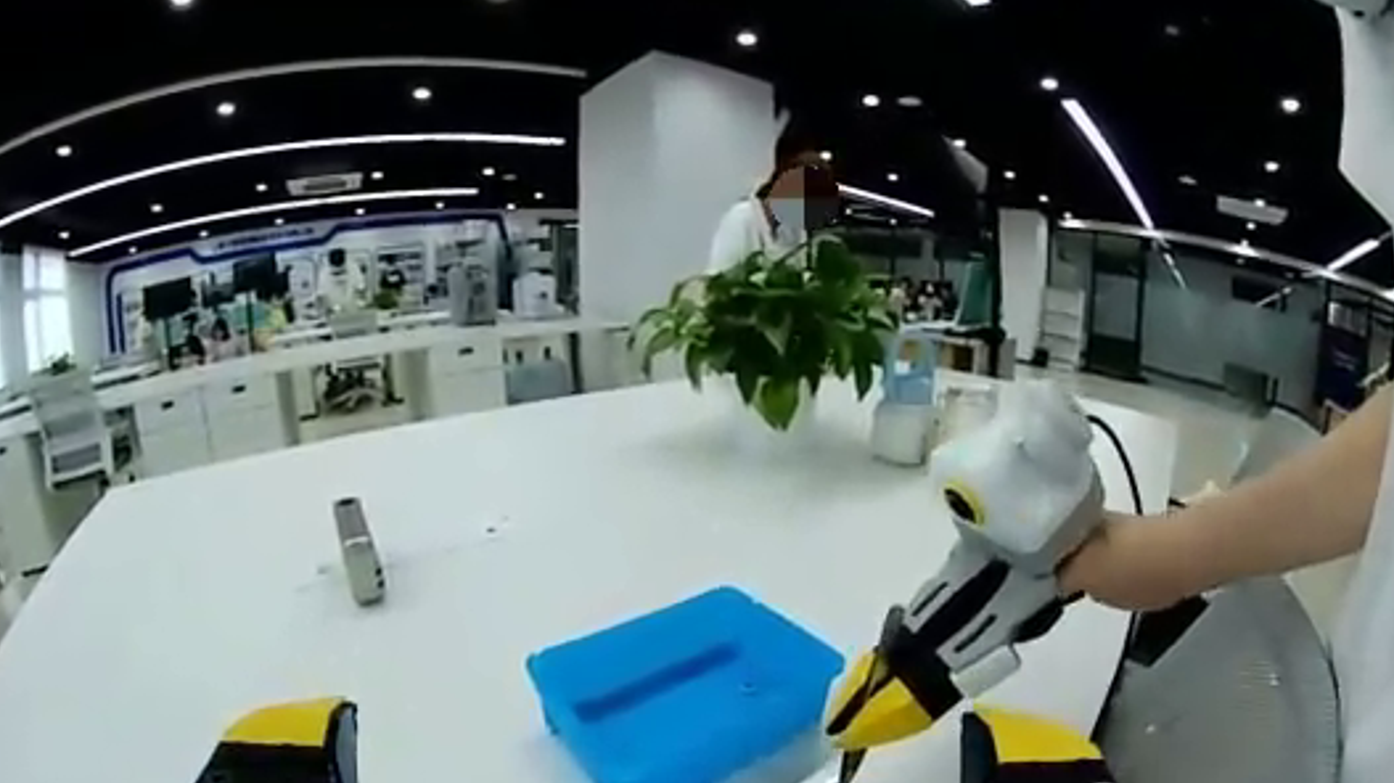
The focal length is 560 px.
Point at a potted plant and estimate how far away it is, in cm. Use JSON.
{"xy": [784, 324], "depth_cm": 70.5}
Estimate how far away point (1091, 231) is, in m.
4.469
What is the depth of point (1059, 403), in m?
0.200
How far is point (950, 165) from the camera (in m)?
1.571
